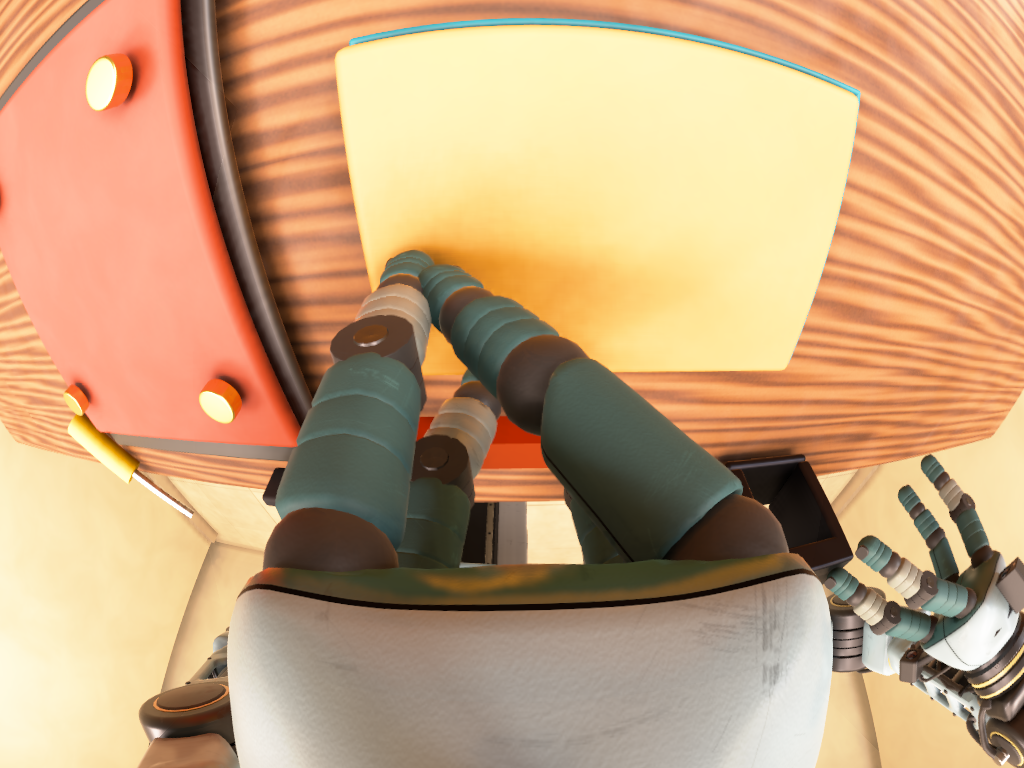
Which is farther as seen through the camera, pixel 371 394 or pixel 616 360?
pixel 616 360

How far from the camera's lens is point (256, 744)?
25 mm

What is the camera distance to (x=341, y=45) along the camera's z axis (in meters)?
0.111

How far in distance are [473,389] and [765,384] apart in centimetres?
19.6

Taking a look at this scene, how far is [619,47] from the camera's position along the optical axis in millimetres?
81

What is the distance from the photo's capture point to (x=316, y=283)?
18.1 centimetres

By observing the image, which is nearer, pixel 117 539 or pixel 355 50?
pixel 355 50

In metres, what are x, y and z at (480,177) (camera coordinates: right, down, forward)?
(-0.009, -0.060, 0.108)

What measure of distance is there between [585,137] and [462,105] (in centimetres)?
3.6

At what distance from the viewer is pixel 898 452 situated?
0.277 meters

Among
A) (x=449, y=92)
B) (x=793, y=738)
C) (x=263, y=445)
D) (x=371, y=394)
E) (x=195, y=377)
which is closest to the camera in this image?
(x=793, y=738)

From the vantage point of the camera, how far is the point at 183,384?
184 millimetres

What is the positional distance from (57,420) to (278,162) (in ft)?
1.570

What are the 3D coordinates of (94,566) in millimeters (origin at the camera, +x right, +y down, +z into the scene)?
(-2179, 953, 1147)

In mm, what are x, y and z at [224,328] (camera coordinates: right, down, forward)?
(-139, -27, 161)

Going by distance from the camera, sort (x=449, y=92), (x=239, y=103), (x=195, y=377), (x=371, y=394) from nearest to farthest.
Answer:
(x=371, y=394), (x=449, y=92), (x=239, y=103), (x=195, y=377)

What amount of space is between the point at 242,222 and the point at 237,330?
5.1 cm

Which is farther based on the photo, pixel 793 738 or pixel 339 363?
pixel 339 363

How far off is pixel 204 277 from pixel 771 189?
0.228 metres

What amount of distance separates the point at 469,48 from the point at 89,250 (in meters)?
0.219

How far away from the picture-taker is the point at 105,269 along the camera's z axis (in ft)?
0.434

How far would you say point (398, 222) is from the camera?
4.58 inches

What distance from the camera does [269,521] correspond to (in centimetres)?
202.0
